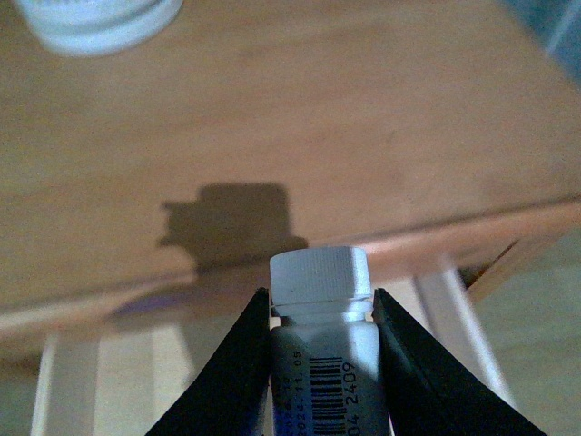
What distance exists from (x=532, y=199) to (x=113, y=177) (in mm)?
241

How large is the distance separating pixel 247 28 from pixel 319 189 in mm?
174

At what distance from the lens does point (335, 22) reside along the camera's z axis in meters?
0.288

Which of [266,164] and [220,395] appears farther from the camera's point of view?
[266,164]

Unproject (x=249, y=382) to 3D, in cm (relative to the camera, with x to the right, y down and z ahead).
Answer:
(-0.8, 3.0, 6.7)

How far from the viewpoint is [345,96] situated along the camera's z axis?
0.791 feet

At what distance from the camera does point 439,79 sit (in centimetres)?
24.3

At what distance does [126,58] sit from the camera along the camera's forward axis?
28.4 centimetres

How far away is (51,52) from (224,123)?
6.95 inches

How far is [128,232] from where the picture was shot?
20.0 centimetres

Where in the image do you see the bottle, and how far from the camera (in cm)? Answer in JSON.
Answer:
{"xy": [324, 362], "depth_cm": 7.8}

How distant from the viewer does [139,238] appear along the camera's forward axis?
19.8 centimetres

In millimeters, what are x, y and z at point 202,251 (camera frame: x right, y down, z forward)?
(-46, 15, 191)

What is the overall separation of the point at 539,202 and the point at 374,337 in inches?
6.31

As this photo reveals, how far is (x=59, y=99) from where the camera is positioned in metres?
0.264

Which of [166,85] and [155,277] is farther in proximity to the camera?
[166,85]

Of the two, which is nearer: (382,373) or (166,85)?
(382,373)

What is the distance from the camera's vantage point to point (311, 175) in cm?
21.0
